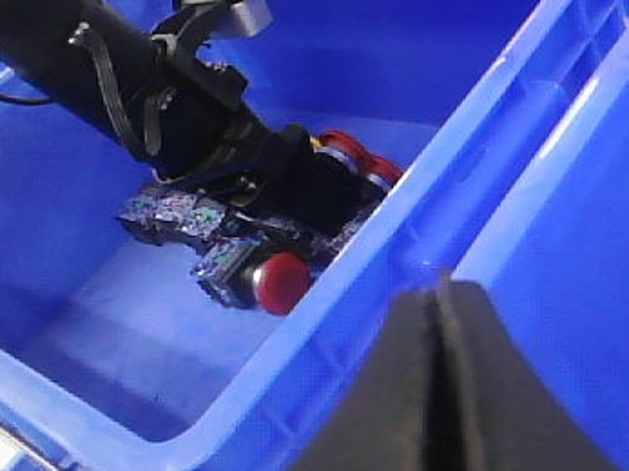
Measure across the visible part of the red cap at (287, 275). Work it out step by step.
Real size ≈ 3.6 cm
Endpoints: (260, 303), (303, 261)
Size in pixels = √((303 − 260)² + (303 − 261)²) = 60 px
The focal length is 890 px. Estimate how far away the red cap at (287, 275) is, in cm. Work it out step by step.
Distance = focal length × real size ÷ size in pixels = 890 × 3.6 ÷ 60 = 53.4 cm
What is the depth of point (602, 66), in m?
0.33
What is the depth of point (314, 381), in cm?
29.9
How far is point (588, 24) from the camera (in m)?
0.40
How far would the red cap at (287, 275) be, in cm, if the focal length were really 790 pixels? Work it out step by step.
Distance = focal length × real size ÷ size in pixels = 790 × 3.6 ÷ 60 = 47.4 cm
